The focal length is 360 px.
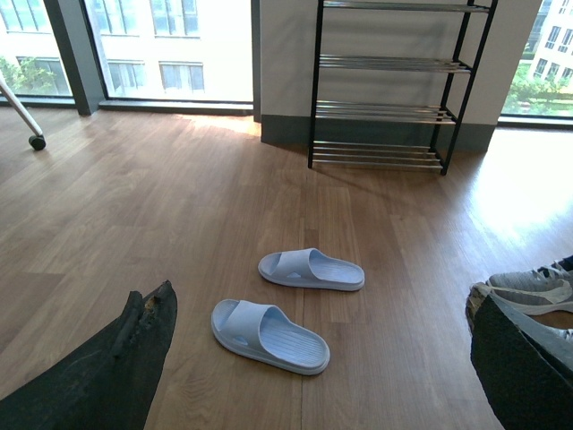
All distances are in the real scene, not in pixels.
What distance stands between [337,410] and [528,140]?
5.093 feet

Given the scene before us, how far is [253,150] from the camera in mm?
1433

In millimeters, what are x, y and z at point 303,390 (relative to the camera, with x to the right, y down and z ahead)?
(29, 289, 604)

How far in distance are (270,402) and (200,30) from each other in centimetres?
173.1

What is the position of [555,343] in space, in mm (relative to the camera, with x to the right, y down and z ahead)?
(58, 27, 77)

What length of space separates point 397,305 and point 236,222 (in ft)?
1.59

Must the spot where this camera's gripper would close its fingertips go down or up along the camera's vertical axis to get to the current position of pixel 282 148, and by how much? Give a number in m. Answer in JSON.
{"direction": "up", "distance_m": 0.314}

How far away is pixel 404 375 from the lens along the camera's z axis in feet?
2.05

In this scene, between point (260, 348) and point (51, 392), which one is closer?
point (51, 392)

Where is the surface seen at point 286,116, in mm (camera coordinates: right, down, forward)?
(0, -411, 1414)

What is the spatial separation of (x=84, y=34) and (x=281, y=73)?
1.08 metres

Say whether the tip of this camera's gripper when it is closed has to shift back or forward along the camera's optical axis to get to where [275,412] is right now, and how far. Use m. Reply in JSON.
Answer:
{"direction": "forward", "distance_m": 0.471}

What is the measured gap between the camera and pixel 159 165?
52.23 inches

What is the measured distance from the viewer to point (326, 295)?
78.1 cm

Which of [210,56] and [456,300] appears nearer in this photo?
[456,300]

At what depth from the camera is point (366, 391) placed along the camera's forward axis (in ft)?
1.97

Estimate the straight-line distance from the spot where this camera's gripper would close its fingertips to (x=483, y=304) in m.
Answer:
0.04

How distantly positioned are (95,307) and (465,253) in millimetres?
869

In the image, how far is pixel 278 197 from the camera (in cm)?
112.4

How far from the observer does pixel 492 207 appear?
42.76 inches

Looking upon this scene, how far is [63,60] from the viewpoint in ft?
5.47

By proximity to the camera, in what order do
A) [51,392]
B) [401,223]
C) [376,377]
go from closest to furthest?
[51,392] < [376,377] < [401,223]

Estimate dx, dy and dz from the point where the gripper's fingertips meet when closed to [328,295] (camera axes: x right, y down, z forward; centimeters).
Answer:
(8.3, 14.3, 67.9)

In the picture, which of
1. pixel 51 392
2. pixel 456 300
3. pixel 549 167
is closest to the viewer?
pixel 51 392

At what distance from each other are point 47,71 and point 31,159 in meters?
0.86

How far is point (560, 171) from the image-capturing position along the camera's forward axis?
4.283 ft
